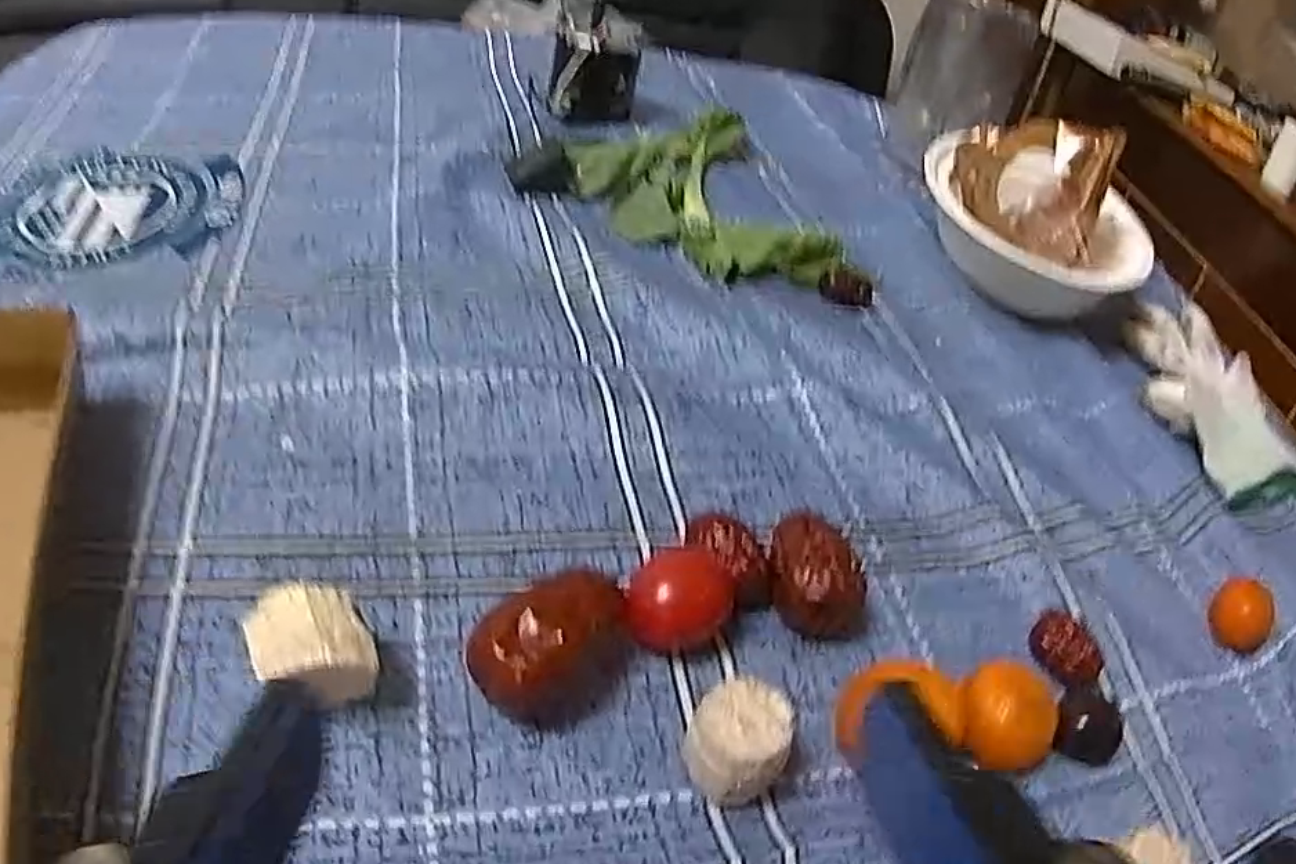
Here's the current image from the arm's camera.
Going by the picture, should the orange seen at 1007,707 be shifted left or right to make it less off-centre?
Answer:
left
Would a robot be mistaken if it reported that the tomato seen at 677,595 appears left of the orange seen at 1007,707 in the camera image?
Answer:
no
